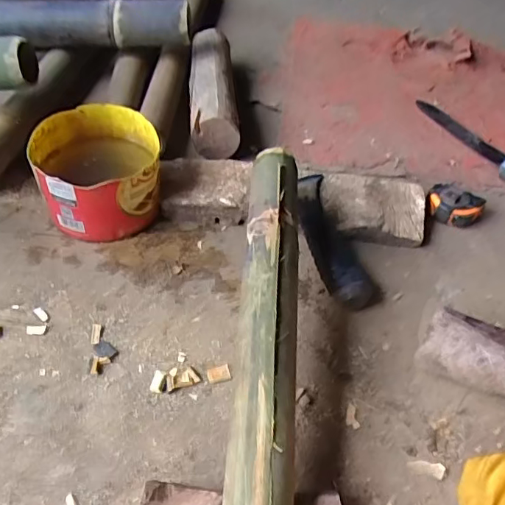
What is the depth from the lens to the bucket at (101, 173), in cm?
64.9
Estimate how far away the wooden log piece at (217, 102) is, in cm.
83.1
